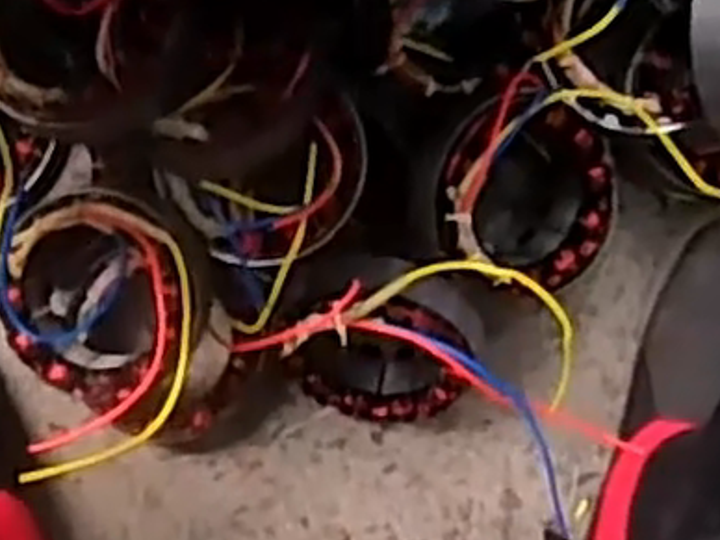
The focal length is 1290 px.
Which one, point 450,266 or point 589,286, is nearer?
point 450,266

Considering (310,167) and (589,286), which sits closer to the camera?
(310,167)

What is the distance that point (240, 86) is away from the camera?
0.697 m

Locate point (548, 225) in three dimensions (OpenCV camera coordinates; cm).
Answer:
(11.0, -2.7, 76.7)

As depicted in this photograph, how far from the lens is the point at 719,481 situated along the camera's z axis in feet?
2.176

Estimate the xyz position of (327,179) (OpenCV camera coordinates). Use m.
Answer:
(-0.017, -0.048, 0.686)

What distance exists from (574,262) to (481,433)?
13.6 cm

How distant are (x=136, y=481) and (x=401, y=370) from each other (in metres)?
0.175

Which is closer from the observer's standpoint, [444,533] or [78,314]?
[78,314]

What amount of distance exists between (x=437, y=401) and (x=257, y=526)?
140mm

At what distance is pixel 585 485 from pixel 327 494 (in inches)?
6.34

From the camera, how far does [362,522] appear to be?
2.654 feet

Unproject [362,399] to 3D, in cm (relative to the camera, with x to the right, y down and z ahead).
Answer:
(0.1, 7.7, 77.9)

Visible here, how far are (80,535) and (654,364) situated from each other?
0.358 meters

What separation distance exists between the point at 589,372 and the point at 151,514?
0.289m

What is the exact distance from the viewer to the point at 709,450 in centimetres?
68.2

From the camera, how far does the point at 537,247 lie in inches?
29.95

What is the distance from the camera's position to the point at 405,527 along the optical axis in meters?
0.814

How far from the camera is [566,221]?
0.753 meters

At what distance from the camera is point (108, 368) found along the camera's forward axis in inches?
28.27

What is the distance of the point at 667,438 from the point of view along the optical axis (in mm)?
748
